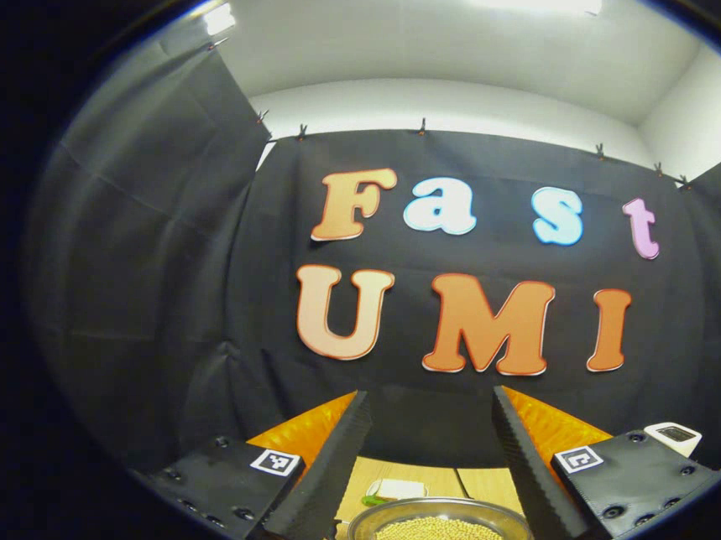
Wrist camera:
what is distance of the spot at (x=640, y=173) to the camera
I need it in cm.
42 cm.
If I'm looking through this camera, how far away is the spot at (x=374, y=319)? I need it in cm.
63 cm.
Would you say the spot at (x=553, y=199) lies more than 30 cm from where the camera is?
Yes.
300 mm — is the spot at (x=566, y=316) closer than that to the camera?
No.
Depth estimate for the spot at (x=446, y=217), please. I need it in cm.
62 cm.
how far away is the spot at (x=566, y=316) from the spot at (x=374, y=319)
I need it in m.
0.46 m.
